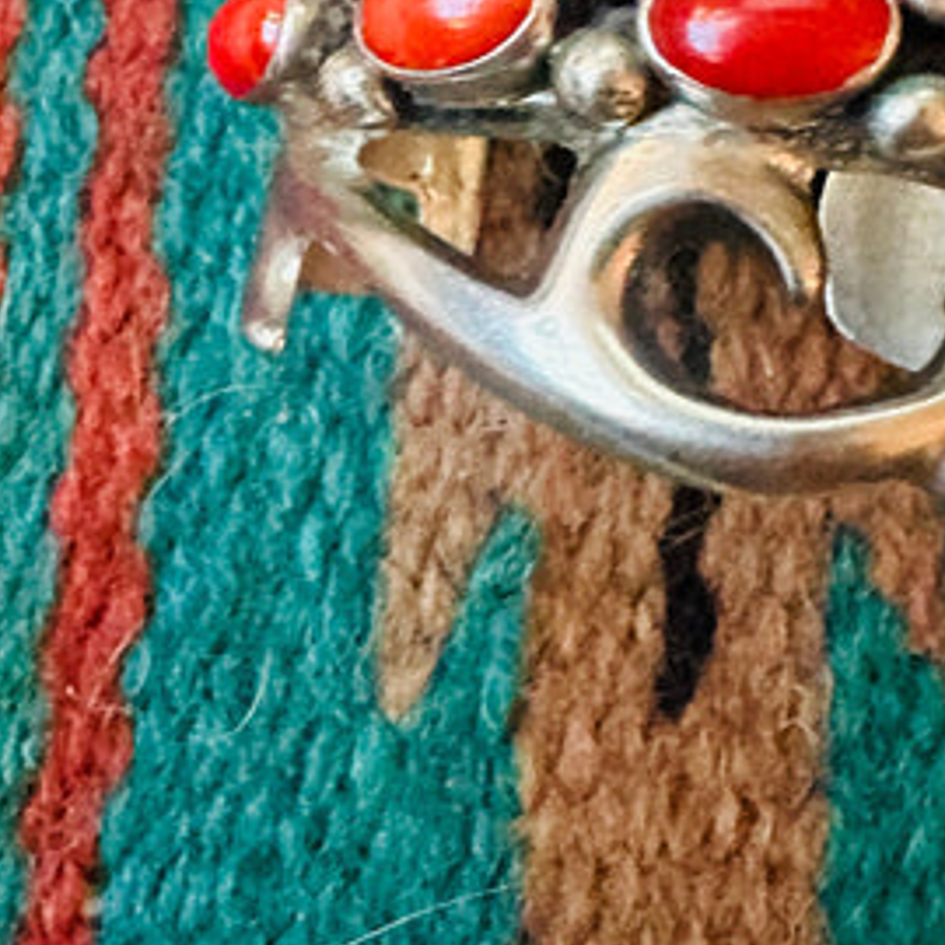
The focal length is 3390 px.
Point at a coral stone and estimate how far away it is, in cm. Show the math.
Position in the image: (771, 22)
Endpoints: (649, 19), (894, 29)
Apparent size = √((894 − 649)² + (29 − 19)²) = 245 px
Physical size ≈ 1.1 cm
Depth = focal length × physical size / apparent size = 3390 × 1.1 / 245 = 15.2 cm
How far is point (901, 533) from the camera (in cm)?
18.3
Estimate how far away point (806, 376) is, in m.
0.183
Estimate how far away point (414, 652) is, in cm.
18.1
